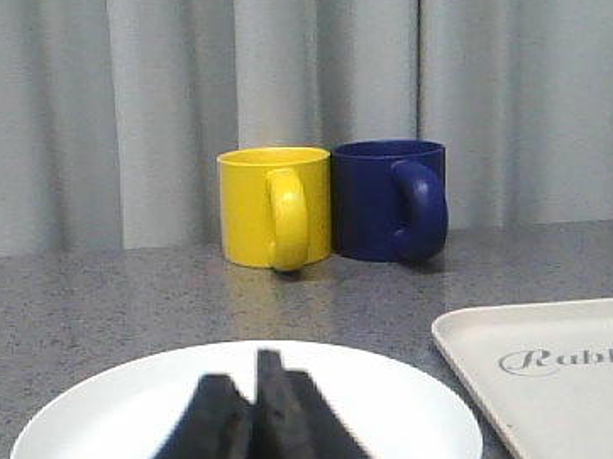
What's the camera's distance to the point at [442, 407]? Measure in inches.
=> 14.1 in.
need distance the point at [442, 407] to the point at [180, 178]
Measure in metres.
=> 0.407 m or so.
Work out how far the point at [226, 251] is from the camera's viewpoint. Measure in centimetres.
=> The depth is 66.0 cm.
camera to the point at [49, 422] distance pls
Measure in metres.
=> About 0.356 m from the camera.
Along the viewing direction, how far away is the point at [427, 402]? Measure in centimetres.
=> Depth: 36.6 cm.
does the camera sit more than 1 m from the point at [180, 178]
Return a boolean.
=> false
